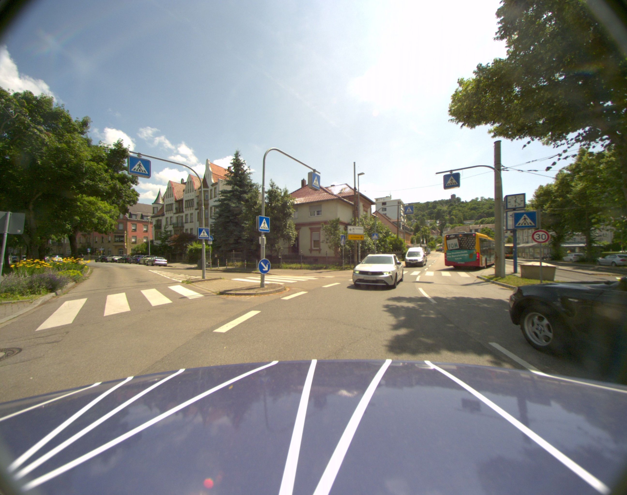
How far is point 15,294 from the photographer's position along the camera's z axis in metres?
7.65

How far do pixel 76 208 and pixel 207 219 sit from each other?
84.9 feet

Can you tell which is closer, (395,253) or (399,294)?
(399,294)

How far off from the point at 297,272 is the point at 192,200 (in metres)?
40.0

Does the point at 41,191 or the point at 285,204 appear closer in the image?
the point at 41,191

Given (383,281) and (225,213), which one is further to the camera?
(225,213)

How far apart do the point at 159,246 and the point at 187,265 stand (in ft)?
67.9

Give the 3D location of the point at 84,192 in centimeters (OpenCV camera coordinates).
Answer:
(-1694, -421, 1619)

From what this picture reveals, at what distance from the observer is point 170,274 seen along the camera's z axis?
710 inches

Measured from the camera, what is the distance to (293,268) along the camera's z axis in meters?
19.7

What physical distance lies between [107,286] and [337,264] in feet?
53.6

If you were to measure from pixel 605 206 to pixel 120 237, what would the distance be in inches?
3269

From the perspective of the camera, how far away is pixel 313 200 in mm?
25705

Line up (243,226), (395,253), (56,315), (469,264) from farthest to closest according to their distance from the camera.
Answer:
(395,253)
(243,226)
(469,264)
(56,315)

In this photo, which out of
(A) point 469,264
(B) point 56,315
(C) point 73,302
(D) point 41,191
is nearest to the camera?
(B) point 56,315

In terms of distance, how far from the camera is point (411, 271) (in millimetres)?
20047

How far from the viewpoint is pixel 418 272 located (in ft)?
58.4

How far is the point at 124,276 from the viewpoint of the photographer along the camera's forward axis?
1601cm

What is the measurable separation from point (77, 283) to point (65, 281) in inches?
142

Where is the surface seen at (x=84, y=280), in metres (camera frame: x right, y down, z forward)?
(-14.31, 1.94, 13.70)

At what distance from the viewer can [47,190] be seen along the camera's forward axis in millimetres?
12924

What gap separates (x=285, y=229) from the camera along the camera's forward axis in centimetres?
2124

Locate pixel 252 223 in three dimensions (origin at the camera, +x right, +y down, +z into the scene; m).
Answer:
(-6.34, -2.72, 22.38)
